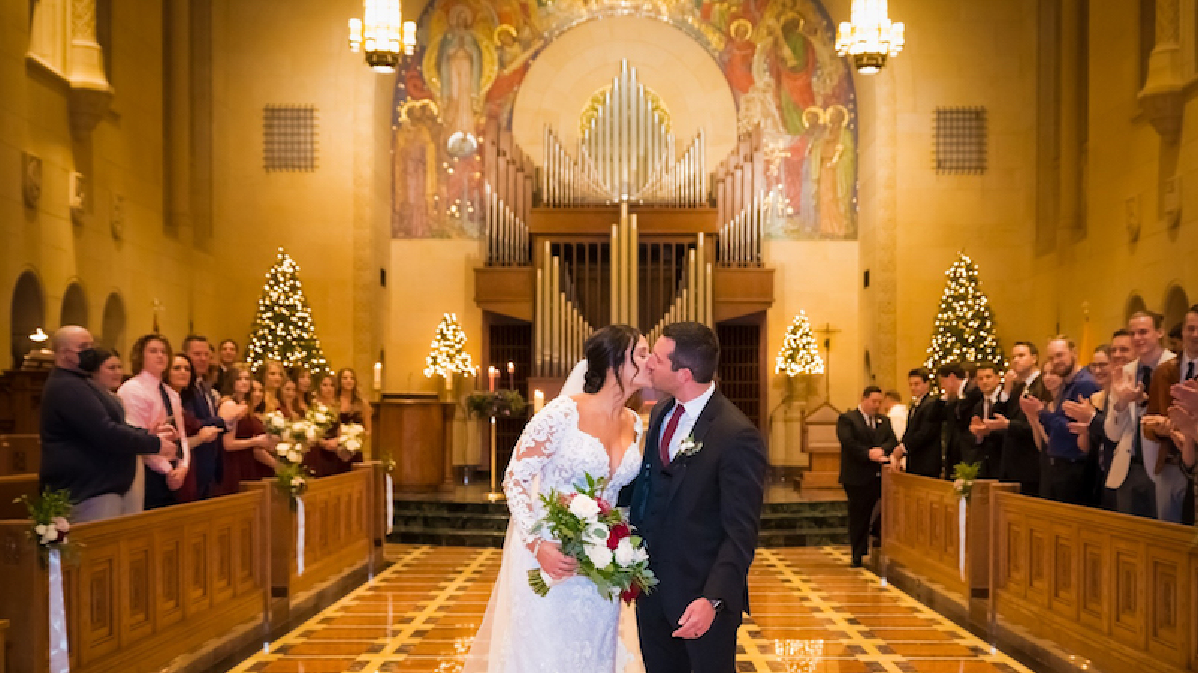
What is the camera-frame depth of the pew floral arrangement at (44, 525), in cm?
494.1
